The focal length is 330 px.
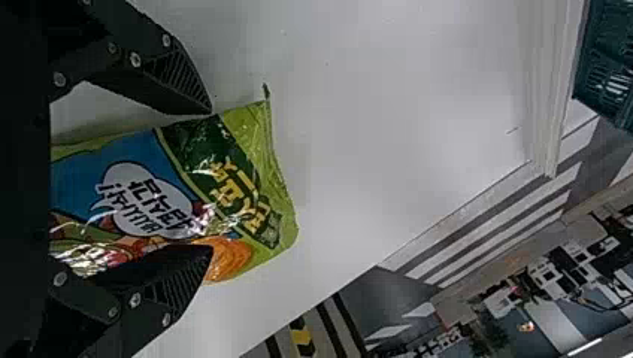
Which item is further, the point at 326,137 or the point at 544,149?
the point at 544,149

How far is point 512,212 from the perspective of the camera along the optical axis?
148.24 inches

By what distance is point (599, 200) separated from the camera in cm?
510.0

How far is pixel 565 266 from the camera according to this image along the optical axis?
725.6 centimetres

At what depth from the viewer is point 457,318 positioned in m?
5.857

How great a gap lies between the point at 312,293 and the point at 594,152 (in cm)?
402.0

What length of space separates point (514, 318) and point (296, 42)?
15.057 meters

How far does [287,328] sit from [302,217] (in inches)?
90.22

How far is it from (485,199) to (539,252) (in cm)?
452.5

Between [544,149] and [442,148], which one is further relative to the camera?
[544,149]

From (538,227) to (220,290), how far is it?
598.2 centimetres

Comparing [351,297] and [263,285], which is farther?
[351,297]

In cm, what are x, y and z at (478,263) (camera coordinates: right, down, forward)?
(257.4, 140.9, 529.7)

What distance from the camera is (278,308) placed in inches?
20.80

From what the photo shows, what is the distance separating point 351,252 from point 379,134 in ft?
0.780

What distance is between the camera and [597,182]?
14.648 ft

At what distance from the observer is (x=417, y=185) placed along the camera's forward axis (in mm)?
405

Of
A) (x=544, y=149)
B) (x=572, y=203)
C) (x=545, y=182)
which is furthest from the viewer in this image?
(x=572, y=203)

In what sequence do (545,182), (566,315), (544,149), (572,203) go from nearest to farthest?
(544,149) < (545,182) < (572,203) < (566,315)

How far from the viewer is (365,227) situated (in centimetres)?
43.3

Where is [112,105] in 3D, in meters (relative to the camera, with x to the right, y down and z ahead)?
(-0.115, -0.040, 0.177)

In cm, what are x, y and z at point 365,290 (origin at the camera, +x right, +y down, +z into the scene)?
(48.7, 126.5, 363.3)

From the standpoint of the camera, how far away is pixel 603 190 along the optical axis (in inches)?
200.76
